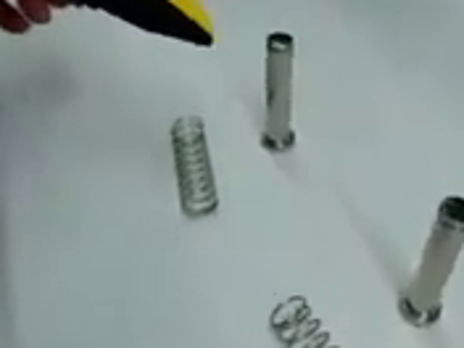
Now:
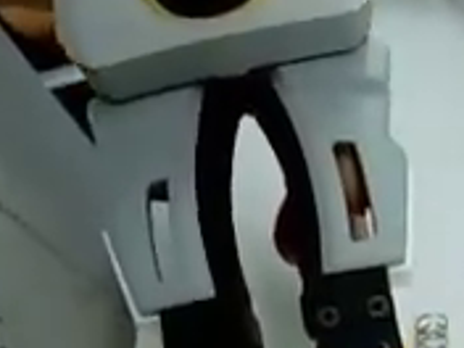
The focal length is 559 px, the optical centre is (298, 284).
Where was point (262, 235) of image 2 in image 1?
[39, 116]
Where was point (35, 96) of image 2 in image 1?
out of view
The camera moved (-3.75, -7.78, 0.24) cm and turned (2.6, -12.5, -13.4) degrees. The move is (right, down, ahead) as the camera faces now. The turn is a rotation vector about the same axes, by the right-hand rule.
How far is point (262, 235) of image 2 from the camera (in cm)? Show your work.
Match in image 1: (39, 116)
Lens distortion: too large to triangulate
Estimated depth ≈ 30.1 cm
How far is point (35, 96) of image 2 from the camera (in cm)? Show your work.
Match in image 1: out of view, so can't triangulate
Estimated depth ≈ 25.0 cm
